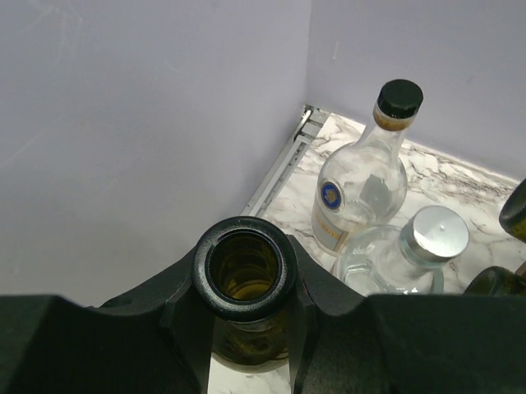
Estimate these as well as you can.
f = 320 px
* **dist the black cap located at (400, 98) to the bottle located at (362, 180):** 0.091 meters.
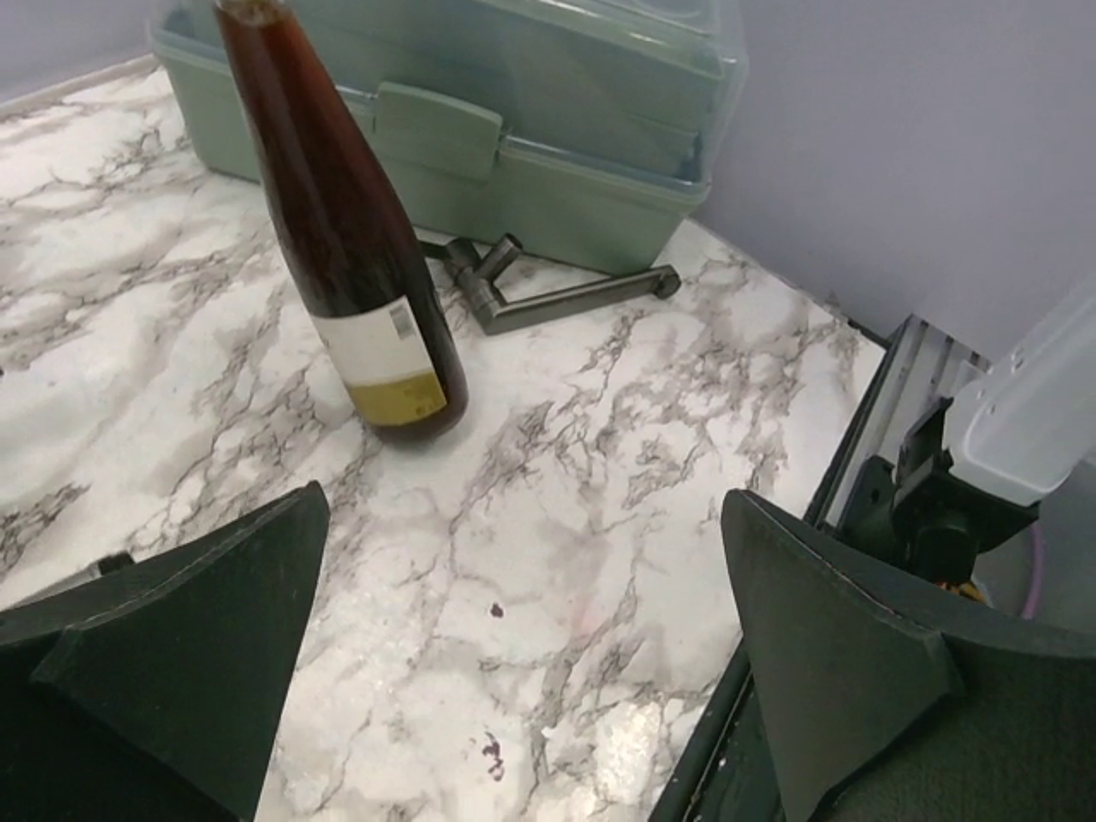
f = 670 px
* **dist the bottle located at (355, 261) to the white label located at (379, 350):** 0.054 meters.
